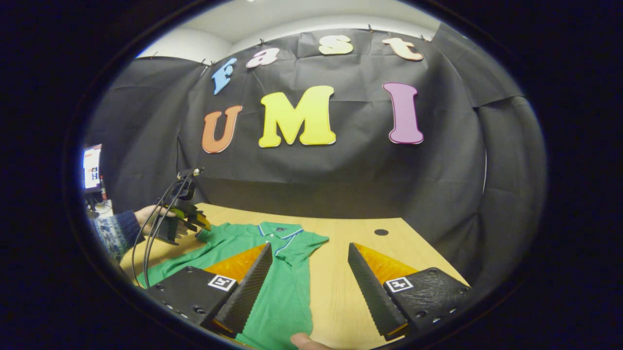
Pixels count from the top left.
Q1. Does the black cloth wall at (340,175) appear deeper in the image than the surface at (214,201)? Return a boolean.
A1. false

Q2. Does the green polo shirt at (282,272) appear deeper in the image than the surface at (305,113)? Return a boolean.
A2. false

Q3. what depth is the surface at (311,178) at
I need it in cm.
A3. 61.9 cm

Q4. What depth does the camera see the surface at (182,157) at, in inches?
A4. 31.1 in

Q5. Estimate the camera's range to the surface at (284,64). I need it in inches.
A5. 25.4 in

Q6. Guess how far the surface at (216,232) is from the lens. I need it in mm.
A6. 456 mm

